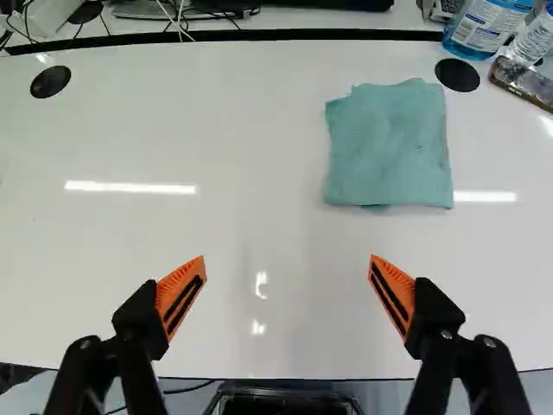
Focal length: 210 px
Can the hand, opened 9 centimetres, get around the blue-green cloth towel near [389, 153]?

No.

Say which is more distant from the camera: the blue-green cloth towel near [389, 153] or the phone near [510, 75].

phone

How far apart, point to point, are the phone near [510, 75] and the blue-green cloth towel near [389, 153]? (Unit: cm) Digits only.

34.2

